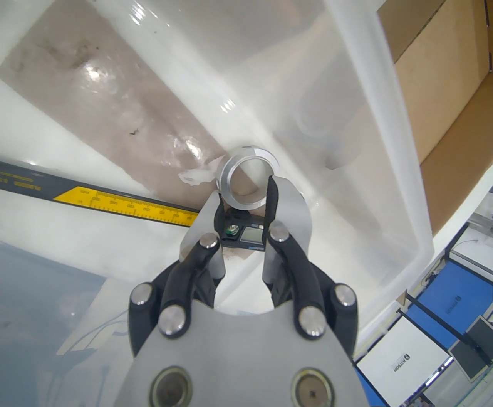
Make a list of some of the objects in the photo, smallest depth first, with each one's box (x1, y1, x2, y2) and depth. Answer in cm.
translucent plastic bin: [0, 0, 433, 330]; 10.2 cm
silver metal ring: [216, 146, 279, 210]; 15.0 cm

